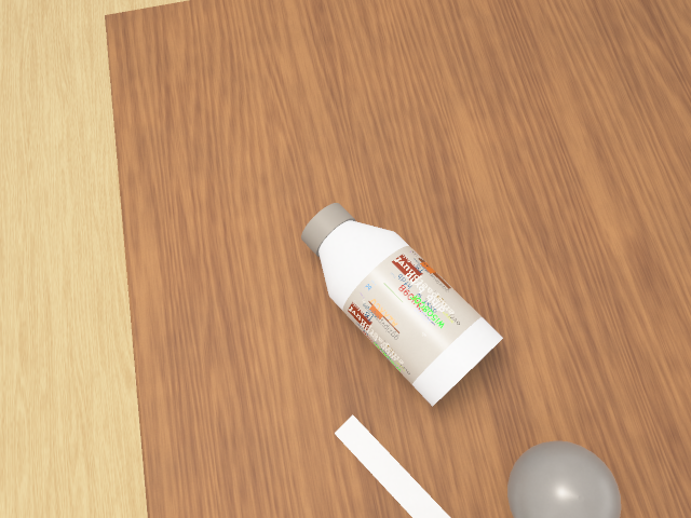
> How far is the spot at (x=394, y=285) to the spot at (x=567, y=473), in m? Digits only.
0.117
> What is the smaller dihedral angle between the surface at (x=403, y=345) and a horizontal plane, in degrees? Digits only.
47
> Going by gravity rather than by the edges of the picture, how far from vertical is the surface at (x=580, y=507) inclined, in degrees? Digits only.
81
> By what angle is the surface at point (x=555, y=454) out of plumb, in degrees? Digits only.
39
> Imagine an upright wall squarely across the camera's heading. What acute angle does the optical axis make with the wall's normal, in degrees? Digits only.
70
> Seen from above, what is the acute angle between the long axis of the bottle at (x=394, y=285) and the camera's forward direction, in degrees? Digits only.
39
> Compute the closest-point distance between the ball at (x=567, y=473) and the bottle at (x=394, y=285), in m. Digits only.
0.047
